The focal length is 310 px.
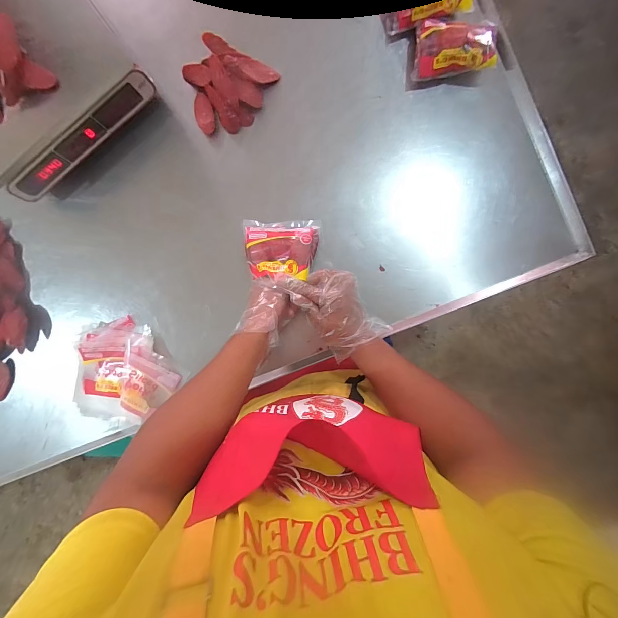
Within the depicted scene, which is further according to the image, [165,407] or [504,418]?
[504,418]

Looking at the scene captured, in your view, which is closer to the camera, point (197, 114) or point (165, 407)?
point (165, 407)

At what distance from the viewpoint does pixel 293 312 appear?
56.7 centimetres

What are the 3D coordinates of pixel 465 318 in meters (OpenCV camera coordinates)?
(0.680, 0.041, 1.359)

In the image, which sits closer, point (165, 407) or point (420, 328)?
point (165, 407)

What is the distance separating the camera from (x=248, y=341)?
0.49 metres

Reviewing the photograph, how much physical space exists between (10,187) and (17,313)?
0.834 feet

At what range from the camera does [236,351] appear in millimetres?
478

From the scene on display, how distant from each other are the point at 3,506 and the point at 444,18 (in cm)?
253.7

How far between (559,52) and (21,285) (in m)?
2.01

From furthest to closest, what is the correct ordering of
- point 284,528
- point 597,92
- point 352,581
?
point 597,92
point 284,528
point 352,581

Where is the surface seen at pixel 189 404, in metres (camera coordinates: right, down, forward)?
(-0.162, 0.130, 0.425)

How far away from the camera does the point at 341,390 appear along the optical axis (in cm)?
55.2

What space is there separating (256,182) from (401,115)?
0.999 feet

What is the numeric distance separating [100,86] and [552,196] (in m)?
0.83

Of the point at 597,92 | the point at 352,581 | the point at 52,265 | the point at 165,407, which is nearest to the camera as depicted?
the point at 352,581

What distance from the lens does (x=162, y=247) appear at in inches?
26.05

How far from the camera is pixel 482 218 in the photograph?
0.58m

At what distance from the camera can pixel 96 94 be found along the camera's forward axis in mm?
556

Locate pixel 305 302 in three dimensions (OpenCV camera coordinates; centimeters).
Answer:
(-0.6, -1.1, 53.3)

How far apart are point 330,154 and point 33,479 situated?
2044 mm

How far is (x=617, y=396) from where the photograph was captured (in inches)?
49.62

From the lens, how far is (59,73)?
533 mm
